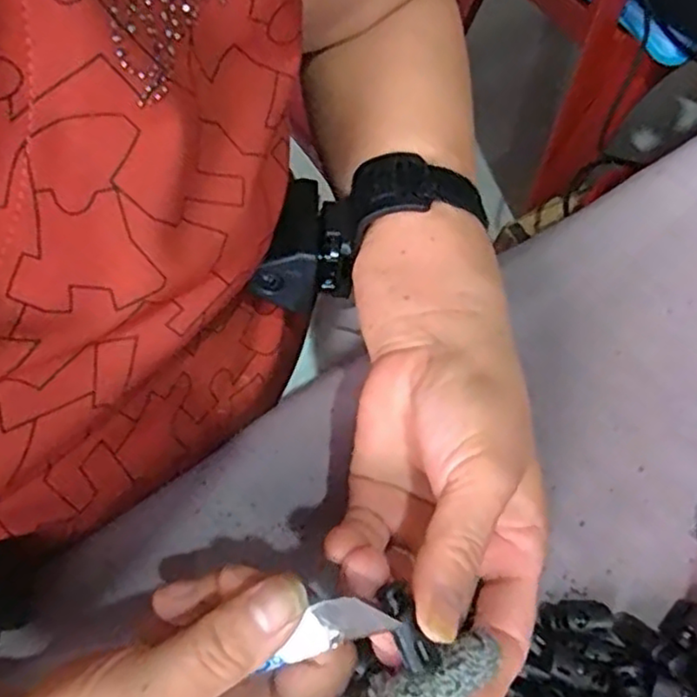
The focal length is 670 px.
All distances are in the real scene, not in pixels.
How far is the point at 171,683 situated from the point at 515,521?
12.6 centimetres

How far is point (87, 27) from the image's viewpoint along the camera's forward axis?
0.560 ft

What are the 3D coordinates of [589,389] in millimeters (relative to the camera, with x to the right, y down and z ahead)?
(122, 21, 334)

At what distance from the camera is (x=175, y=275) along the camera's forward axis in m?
0.212

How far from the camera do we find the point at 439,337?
25.7 centimetres

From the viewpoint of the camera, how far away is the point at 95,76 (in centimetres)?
18.0

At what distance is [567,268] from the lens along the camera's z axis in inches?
13.77

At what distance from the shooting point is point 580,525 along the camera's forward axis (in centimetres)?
31.2

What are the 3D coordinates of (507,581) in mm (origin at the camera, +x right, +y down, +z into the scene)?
(59, 86, 250)

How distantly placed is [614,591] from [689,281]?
168mm

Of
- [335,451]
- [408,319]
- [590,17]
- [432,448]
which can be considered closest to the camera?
[432,448]

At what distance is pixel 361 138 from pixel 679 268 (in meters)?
0.190

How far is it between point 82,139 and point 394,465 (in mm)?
158

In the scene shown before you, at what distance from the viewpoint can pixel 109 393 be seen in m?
0.229

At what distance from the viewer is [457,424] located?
23.3cm

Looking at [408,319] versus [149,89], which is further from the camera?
[408,319]

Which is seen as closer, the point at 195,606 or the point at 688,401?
the point at 195,606

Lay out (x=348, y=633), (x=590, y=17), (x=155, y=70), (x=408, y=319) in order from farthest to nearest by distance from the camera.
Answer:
(x=590, y=17) > (x=408, y=319) > (x=348, y=633) > (x=155, y=70)

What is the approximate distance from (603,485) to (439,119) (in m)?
0.190

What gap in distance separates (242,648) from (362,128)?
0.219 metres

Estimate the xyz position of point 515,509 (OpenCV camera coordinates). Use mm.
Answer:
(62, 59, 246)

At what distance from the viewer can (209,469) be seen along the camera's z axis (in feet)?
1.028

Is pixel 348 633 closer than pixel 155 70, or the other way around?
pixel 155 70
